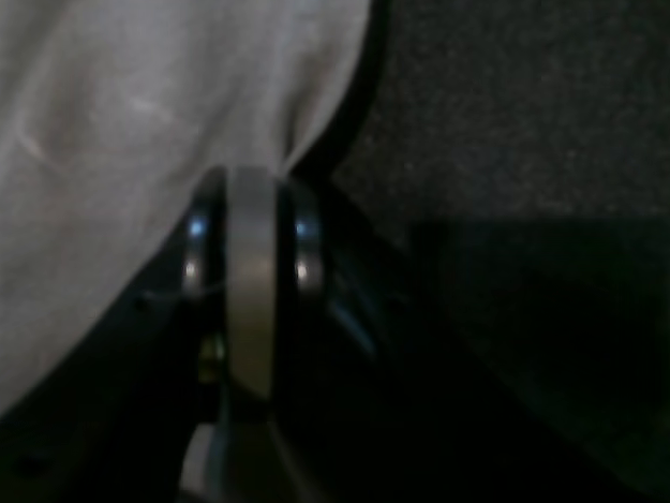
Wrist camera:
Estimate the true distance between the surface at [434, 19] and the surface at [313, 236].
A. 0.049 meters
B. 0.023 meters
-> A. 0.049 meters
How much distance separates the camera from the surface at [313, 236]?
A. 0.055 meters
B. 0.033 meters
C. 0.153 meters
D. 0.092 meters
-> D. 0.092 meters
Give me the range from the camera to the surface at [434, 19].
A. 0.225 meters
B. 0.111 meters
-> B. 0.111 meters
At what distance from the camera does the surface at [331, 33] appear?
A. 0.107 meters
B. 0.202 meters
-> A. 0.107 meters
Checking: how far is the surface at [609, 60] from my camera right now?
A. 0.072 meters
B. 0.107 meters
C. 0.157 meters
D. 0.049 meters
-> B. 0.107 meters
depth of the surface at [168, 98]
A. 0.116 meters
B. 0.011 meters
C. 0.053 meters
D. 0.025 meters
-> A. 0.116 meters
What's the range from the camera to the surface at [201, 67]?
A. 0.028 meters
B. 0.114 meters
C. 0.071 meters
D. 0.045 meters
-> B. 0.114 meters
